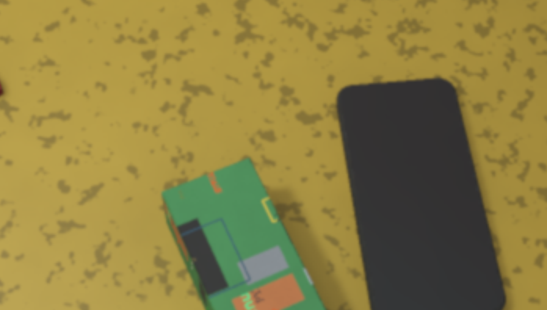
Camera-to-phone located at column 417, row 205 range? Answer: 518 millimetres
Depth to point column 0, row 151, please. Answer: 540 millimetres
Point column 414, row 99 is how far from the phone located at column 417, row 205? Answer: 65 millimetres
